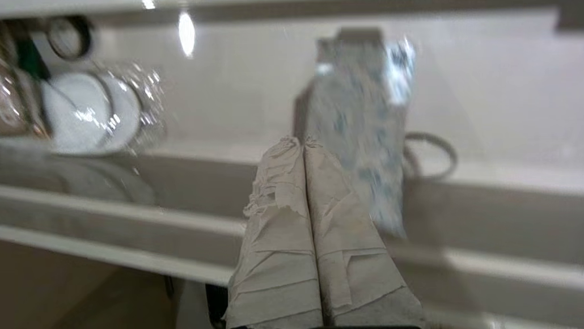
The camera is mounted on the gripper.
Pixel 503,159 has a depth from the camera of 16.3 inches.
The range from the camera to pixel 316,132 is 14.8 inches.
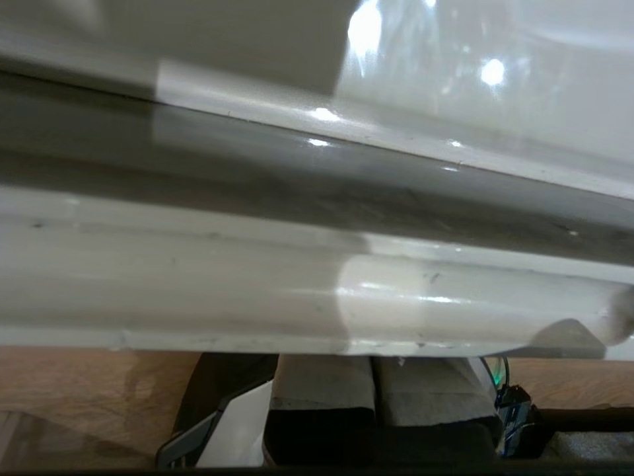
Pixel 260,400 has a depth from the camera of 21.8 inches.
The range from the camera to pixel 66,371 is 28.9 inches.
